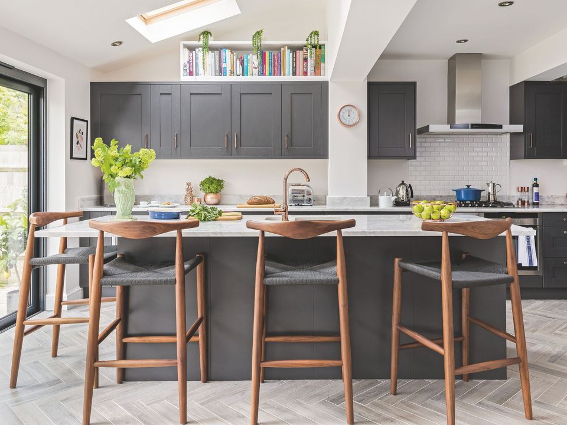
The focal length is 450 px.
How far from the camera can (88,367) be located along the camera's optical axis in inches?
89.8

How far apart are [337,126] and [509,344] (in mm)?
2790

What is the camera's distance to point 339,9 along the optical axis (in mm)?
3425

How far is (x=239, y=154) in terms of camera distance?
16.9 feet

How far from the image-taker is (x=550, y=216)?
4707 millimetres

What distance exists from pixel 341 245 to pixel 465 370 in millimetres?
870

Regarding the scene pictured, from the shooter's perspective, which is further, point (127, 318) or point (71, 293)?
point (71, 293)

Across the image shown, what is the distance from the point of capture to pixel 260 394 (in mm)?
2670

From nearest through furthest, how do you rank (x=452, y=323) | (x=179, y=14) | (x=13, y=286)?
(x=452, y=323), (x=13, y=286), (x=179, y=14)

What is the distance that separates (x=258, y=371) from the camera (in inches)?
88.7

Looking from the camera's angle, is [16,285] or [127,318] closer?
[127,318]

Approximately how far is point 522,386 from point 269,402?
4.39 ft

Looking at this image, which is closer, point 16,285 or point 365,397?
point 365,397

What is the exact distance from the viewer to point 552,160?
17.7 feet

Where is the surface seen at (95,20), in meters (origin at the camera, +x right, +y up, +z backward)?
(-1.62, 1.67, -4.04)

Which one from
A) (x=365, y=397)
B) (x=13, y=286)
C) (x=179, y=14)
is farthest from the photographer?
(x=179, y=14)

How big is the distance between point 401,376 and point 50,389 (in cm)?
210

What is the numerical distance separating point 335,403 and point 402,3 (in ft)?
7.78

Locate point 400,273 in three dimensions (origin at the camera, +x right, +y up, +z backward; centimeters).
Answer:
(67, -35, -256)

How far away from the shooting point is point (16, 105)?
4.17 meters

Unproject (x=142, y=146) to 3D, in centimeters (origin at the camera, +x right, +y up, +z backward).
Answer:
(-158, 75, -520)

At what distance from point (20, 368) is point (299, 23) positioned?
14.5ft

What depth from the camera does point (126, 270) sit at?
2.48m
